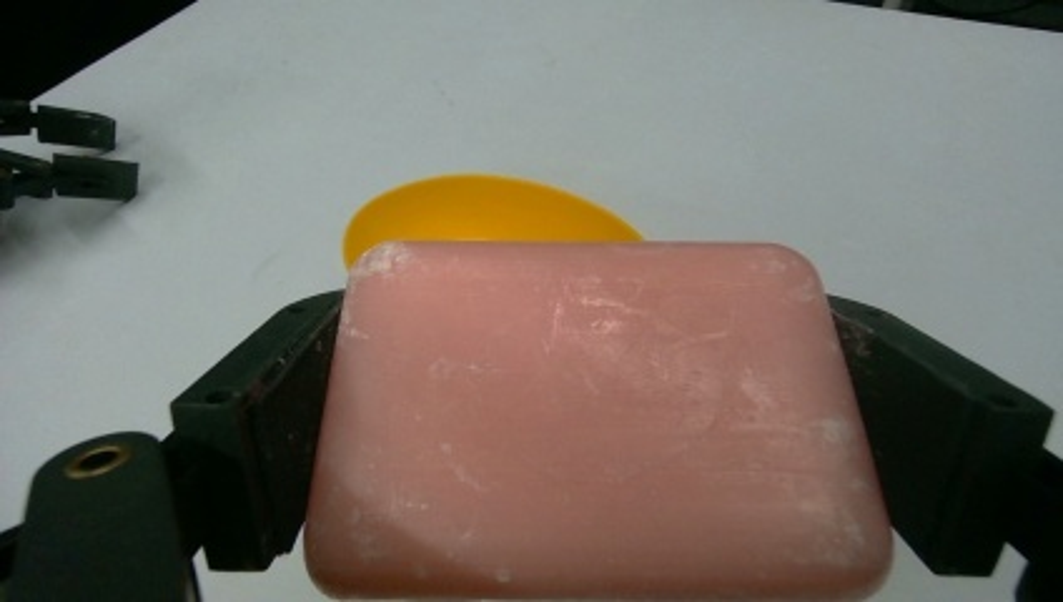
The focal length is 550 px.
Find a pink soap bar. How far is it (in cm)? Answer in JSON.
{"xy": [595, 442], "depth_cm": 7.1}
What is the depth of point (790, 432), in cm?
7.1
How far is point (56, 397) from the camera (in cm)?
25.5
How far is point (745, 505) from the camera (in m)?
0.067
